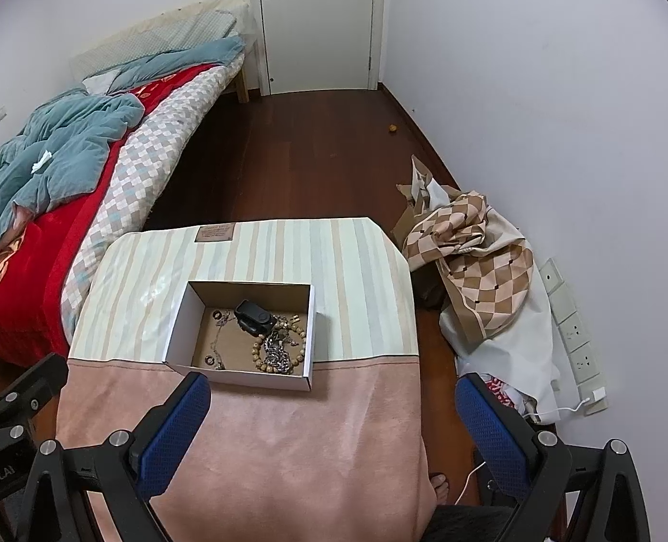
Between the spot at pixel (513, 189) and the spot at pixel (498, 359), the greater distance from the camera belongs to the spot at pixel (513, 189).
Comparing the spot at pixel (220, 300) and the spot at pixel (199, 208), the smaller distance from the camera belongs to the spot at pixel (220, 300).
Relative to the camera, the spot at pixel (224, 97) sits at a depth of 198.1 cm.
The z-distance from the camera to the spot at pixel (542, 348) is 62.0 cm.
